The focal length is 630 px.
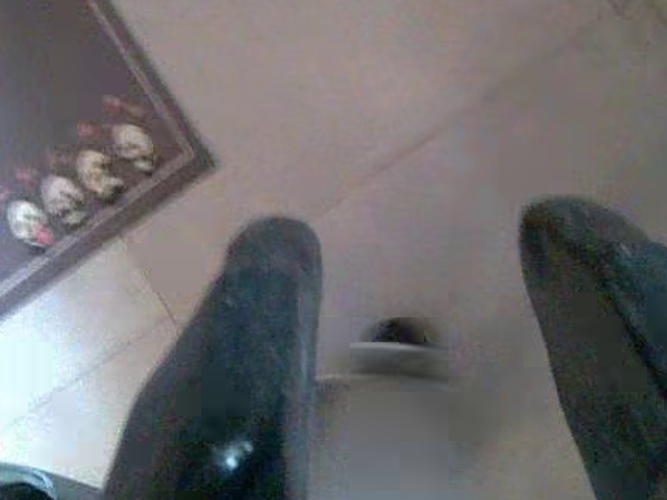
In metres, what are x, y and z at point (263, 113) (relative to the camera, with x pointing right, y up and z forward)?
(-0.074, 0.148, 0.674)

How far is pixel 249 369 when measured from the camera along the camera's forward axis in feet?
0.203

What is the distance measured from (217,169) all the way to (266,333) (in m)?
0.632

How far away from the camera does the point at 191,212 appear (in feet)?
2.235

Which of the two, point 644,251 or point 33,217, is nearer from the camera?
point 644,251

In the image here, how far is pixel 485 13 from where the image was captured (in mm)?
641

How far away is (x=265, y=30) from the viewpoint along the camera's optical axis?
2.213 ft

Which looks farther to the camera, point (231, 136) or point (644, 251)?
point (231, 136)

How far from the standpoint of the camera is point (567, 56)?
621 millimetres

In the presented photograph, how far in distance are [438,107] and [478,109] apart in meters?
0.042

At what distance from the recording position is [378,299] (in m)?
0.649

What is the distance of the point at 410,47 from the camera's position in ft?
2.144

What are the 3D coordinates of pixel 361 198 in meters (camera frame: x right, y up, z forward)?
(0.031, 0.055, 0.659)

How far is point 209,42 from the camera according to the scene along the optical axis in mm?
682

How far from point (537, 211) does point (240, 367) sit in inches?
2.15

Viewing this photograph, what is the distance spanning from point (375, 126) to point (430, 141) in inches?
2.41

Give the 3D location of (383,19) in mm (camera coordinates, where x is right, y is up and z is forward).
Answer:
(54, 249, 658)

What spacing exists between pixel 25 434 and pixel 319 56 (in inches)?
20.42

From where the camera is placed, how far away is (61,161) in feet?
2.298

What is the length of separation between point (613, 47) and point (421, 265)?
0.294 m
